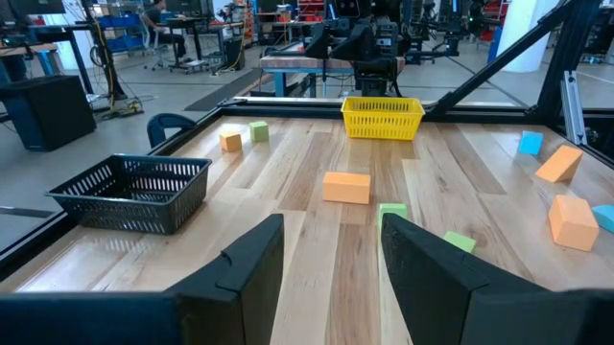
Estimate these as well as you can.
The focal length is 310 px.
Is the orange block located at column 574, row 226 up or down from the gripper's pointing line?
down
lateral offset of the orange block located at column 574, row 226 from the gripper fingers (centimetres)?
26 to the right
